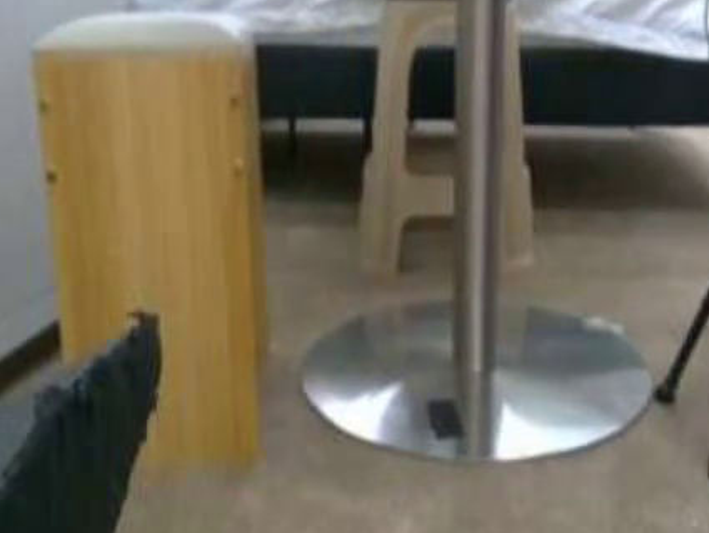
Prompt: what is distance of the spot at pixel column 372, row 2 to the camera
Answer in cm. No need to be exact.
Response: about 226 centimetres

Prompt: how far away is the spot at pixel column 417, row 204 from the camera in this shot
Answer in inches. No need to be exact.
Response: about 69 inches

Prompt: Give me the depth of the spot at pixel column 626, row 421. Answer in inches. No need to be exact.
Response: about 43 inches

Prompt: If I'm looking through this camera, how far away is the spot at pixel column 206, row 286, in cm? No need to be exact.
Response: about 101 centimetres

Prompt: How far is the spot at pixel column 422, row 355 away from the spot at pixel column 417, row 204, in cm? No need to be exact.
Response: about 48 centimetres

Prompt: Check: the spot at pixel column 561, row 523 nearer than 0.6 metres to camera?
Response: no

